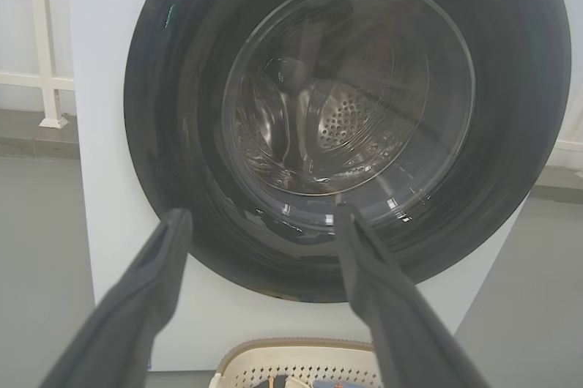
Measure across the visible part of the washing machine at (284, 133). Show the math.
True size ≈ 50.6 cm
Opposite edges: (79, 133), (556, 133)
Size in pixels = 556 - 79 = 477 px
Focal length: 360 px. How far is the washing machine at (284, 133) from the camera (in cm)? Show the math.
Depth = focal length × true size / size in pixels = 360 × 50.6 / 477 = 38.2 cm
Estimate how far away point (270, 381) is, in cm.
49.5
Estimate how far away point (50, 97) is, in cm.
105.4
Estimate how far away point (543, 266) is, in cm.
95.0
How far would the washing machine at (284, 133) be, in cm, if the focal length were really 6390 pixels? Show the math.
Depth = focal length × true size / size in pixels = 6390 × 50.6 / 477 = 677.8 cm
